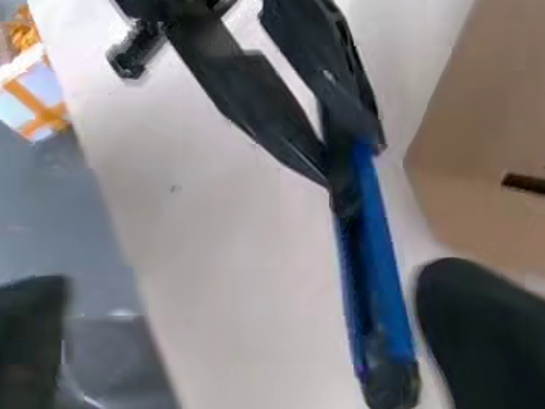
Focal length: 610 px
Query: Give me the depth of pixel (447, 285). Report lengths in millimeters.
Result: It's 92 mm away.
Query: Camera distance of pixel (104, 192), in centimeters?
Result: 30.0 cm or so.
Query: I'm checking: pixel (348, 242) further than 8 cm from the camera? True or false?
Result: true
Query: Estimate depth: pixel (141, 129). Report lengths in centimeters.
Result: About 31.3 cm from the camera.
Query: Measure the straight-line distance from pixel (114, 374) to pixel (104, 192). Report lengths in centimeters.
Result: Estimated: 18.4 cm.
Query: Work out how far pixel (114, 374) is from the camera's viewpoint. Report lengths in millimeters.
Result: Maybe 426 mm.
